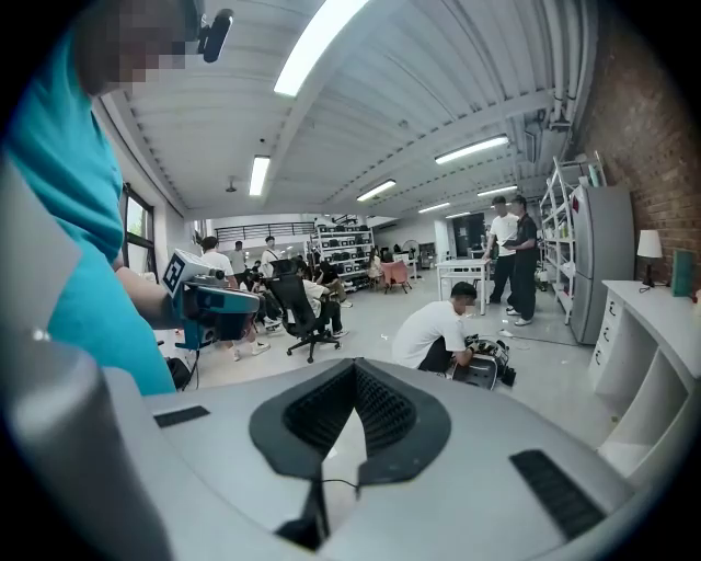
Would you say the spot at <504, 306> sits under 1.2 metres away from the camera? No
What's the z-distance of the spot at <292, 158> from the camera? Approximately 2.264 metres.
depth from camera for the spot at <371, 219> Maybe 4.884 metres.
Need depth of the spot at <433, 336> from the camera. Around 1.053 metres.
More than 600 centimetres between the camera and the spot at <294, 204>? No
